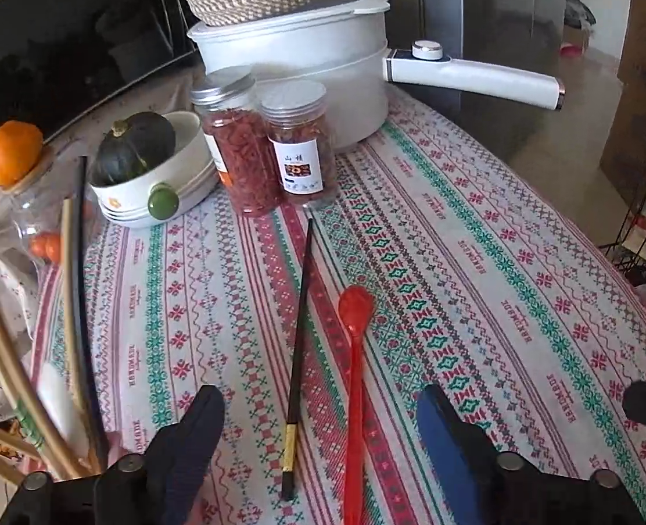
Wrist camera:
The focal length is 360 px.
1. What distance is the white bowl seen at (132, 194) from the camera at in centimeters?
33
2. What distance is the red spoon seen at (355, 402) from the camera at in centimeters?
23
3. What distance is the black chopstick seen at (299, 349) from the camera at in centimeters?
26
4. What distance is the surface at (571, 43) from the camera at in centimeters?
167
